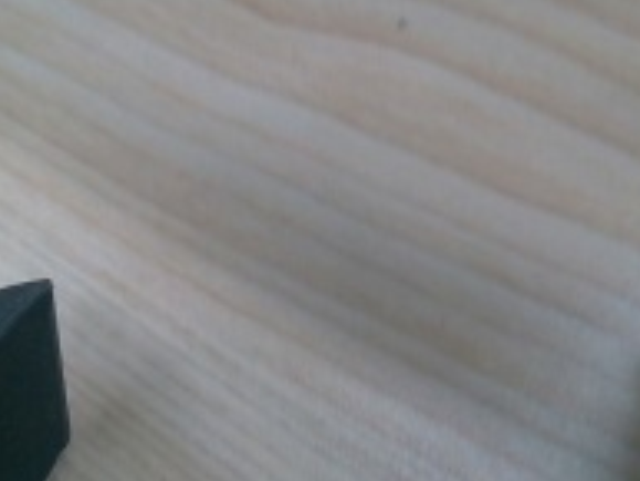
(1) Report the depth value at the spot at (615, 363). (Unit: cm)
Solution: 13.1 centimetres
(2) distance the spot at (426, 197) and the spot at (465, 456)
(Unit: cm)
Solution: 5.2 centimetres
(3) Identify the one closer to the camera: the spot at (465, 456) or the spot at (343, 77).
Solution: the spot at (465, 456)
